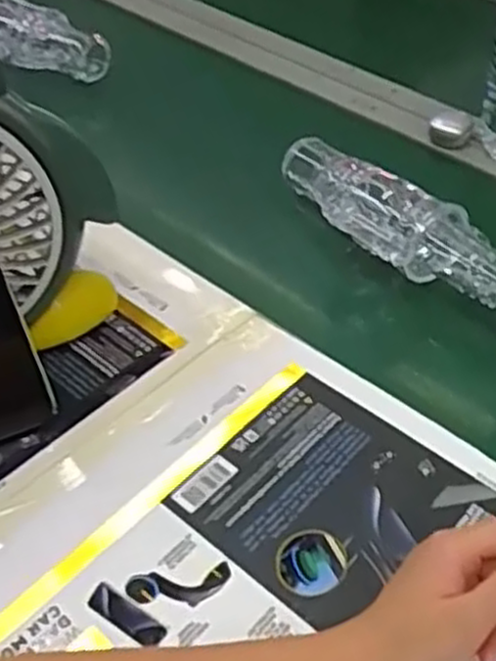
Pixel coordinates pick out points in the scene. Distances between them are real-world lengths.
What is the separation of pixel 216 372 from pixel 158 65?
1.593ft

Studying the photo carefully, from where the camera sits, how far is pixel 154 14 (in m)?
1.08

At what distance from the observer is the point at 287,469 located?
0.51m

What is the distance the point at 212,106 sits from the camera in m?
0.91

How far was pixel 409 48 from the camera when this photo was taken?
1.78 meters

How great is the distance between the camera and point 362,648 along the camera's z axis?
0.37 metres

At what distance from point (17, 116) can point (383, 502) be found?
340 millimetres

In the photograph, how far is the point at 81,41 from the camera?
891mm

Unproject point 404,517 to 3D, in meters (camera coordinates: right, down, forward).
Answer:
(0.102, 0.120, 0.485)

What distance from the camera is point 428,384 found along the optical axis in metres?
0.93

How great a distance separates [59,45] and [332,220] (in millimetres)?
463

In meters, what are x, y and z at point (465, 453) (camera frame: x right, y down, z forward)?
(0.150, 0.084, 0.509)

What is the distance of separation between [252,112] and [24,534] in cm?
57.3

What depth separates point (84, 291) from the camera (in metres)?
0.61

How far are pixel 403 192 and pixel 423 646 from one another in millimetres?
390

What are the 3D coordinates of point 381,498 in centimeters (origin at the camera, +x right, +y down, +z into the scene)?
(8.8, 10.9, 49.3)

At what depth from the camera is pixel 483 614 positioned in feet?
1.20

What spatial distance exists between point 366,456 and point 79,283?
25.7cm
